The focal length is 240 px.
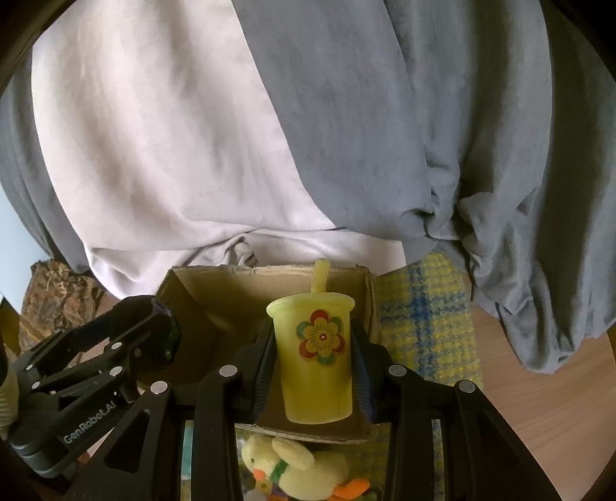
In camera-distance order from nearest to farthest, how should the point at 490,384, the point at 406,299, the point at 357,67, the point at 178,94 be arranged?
1. the point at 357,67
2. the point at 178,94
3. the point at 490,384
4. the point at 406,299

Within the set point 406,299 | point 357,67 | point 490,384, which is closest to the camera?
point 357,67

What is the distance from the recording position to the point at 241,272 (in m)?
0.240

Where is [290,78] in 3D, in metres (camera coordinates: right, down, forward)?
(-0.024, -0.210, 0.206)

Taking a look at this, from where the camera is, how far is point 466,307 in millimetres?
321

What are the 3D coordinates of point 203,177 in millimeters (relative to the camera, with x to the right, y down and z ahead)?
(-141, -115, 274)

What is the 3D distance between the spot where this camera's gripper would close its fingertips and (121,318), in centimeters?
14.0

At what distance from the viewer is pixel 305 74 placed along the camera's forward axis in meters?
0.190

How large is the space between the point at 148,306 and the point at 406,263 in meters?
0.385

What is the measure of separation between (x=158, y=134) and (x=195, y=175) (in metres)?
0.078

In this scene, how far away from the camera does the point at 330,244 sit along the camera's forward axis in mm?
394

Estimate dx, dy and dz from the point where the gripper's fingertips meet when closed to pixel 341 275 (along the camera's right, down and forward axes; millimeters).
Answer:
(27, -27, 93)

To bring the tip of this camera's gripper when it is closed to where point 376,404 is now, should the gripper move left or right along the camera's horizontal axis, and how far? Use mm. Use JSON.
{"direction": "right", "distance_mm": 20}

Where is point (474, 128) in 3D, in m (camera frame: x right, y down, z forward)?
(0.217, -0.183, 0.222)

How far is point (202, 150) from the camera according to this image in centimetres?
24.7

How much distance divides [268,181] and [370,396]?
32.9 cm

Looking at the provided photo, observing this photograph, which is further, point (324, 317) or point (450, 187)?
point (450, 187)

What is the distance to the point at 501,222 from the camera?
20.7cm

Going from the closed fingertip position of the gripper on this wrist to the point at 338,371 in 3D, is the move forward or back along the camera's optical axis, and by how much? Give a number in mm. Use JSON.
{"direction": "back", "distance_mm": 33}

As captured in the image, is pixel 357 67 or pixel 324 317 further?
pixel 357 67

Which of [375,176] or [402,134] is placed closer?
[402,134]

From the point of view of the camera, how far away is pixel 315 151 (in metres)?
0.283

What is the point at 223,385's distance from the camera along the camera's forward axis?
0.221 ft

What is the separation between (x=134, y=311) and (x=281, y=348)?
12.0 centimetres

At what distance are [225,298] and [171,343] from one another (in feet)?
0.459

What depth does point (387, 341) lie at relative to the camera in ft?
1.029

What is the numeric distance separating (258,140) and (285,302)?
0.286m
